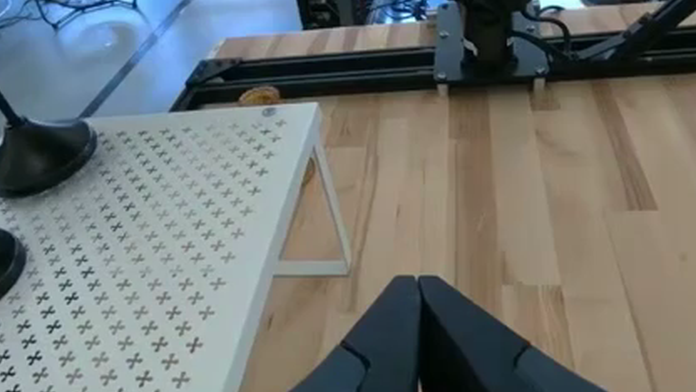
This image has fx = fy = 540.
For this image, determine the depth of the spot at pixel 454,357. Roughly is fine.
About 3 inches.
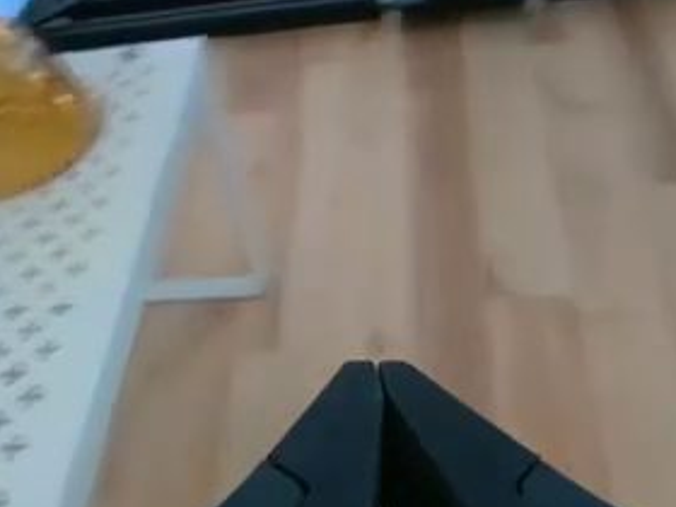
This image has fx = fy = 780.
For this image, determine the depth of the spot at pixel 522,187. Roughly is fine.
About 19 inches.
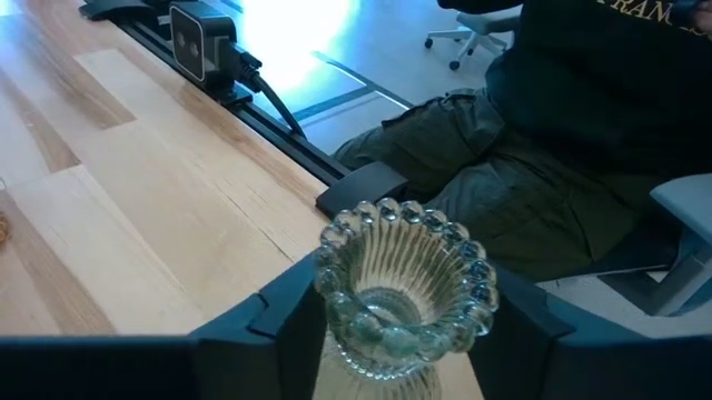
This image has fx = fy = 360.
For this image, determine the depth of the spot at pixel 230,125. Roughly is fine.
About 11 inches.
